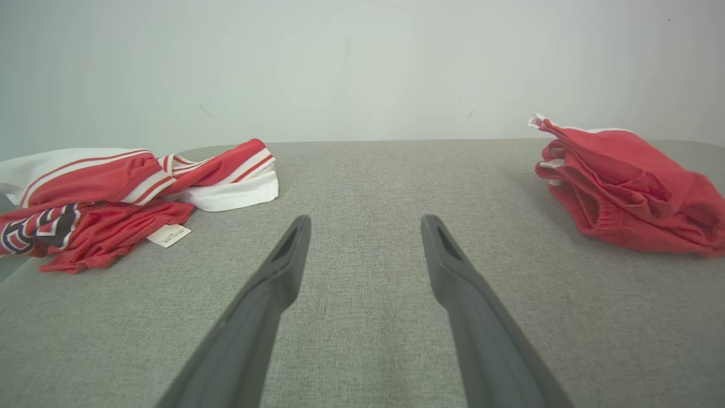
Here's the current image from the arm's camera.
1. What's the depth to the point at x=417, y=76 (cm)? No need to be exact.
57 cm
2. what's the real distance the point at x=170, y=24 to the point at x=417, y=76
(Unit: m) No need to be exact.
0.50 m
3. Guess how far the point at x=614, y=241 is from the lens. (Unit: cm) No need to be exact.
23 cm
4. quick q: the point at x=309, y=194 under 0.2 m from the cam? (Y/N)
N
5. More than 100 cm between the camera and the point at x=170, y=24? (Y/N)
N
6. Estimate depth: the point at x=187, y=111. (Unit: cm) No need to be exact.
60 cm
